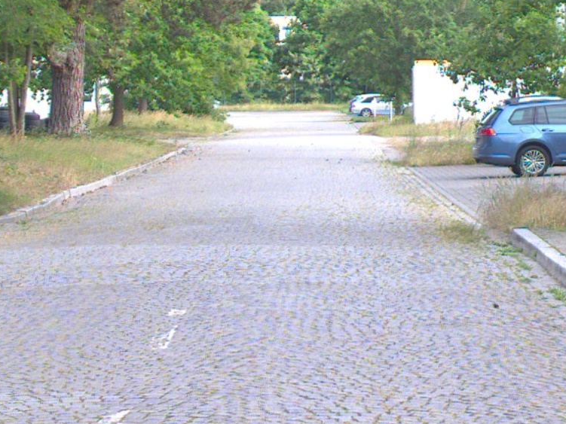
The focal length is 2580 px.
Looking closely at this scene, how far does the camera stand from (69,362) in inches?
586

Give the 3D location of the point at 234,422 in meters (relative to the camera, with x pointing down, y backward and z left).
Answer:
(0.97, -12.07, 0.23)

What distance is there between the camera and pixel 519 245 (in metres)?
27.3

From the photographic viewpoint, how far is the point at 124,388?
533 inches

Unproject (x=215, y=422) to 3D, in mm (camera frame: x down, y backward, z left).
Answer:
(969, -12009, 311)

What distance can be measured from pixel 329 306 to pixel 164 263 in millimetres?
4744

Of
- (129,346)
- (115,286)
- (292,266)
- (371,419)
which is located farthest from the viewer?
(292,266)

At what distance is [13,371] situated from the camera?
1452 cm

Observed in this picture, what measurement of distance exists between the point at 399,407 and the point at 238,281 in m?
8.49

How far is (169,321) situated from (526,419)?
5.33m

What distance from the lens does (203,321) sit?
687 inches

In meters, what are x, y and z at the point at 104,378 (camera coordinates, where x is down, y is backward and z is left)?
(0.89, -13.95, 0.96)

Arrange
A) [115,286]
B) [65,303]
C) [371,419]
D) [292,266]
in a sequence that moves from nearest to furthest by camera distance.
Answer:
1. [371,419]
2. [65,303]
3. [115,286]
4. [292,266]

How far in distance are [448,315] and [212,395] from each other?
18.8 feet

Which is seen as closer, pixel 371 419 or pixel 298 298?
pixel 371 419

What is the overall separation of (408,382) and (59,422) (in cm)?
246

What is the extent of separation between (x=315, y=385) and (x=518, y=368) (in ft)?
5.82

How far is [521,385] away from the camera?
13943mm

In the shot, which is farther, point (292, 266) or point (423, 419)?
point (292, 266)

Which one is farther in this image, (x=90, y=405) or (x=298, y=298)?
(x=298, y=298)

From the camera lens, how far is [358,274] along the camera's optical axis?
22336 mm

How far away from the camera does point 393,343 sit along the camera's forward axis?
16.1 metres

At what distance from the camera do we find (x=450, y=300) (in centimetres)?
1988
